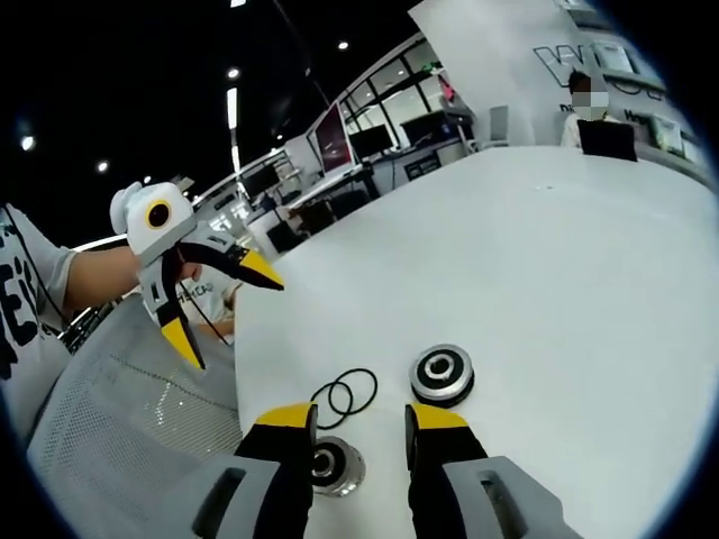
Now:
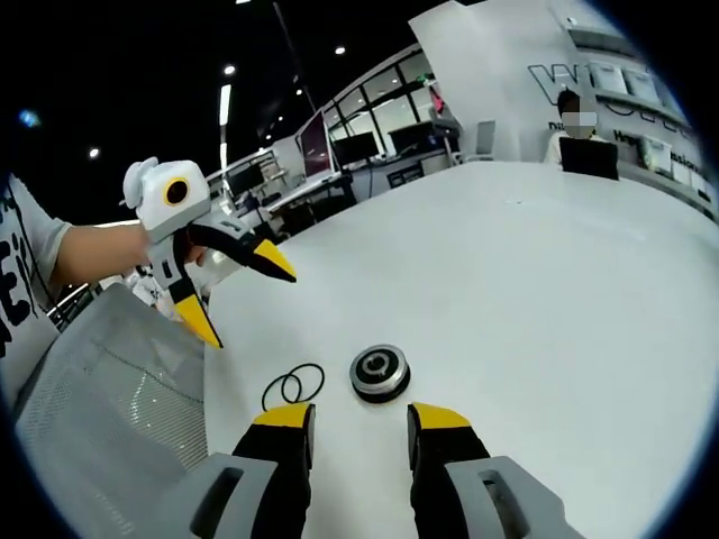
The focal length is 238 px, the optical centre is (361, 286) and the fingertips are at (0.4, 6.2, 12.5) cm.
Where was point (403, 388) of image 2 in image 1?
[467, 392]
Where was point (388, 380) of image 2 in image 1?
[453, 384]
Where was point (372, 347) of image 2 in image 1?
[432, 348]
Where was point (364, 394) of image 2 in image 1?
[427, 400]
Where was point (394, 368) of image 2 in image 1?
[460, 371]
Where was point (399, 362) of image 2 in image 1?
[464, 364]
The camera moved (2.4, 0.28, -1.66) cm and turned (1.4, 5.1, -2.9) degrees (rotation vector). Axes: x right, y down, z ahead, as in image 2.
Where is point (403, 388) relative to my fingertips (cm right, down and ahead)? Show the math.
Match in image 1: (467, 392)
Lens distortion: too large to triangulate
Estimated depth ≈ 15.0 cm
Right of the camera ≈ 2.8 cm
Down from the camera ≈ 7.0 cm
From the fingertips = (right, down, depth) - fingertips = (2.8, 7.0, 15.0) - (0.4, 6.2, 12.5) = (2.4, 0.8, 2.5) cm
Between the fingers? no
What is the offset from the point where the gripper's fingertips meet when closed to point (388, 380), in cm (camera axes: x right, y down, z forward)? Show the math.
Match in image 1: (453, 384)
Lens distortion: too large to triangulate
Estimated depth ≈ 14.7 cm
Right of the camera ≈ 1.7 cm
Down from the camera ≈ 6.2 cm
From the fingertips = (right, down, depth) - fingertips = (1.7, 6.2, 14.7) - (0.4, 6.2, 12.5) = (1.3, 0.0, 2.2) cm
Between the fingers? no
